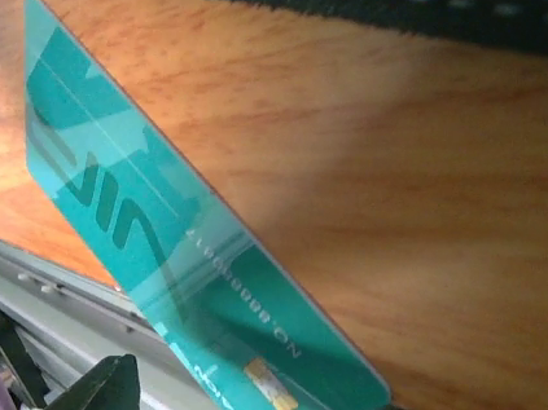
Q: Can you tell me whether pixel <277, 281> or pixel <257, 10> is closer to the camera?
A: pixel <257, 10>
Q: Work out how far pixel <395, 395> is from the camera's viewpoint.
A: approximately 0.069 m
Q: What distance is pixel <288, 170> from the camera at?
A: approximately 0.062 m
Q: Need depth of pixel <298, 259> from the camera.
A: approximately 0.069 m
